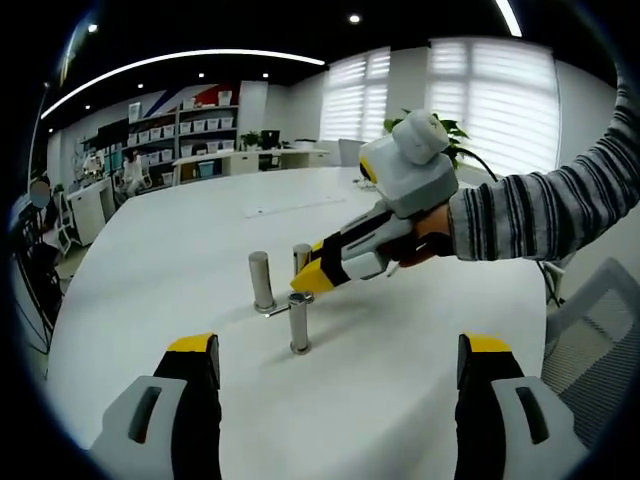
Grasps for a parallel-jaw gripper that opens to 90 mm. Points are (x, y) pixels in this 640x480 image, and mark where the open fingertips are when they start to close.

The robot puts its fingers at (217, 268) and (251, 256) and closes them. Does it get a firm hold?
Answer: No

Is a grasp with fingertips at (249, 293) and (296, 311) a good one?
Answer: No

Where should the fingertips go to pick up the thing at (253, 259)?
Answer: [[243, 273], [281, 289]]

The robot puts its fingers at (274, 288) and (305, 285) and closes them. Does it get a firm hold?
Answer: No

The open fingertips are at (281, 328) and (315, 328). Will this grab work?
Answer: Yes

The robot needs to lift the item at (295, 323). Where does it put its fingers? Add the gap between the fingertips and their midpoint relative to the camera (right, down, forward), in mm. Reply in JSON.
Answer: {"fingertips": [[285, 309], [315, 340]], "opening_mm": 42, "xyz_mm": [-28, 65, 164]}

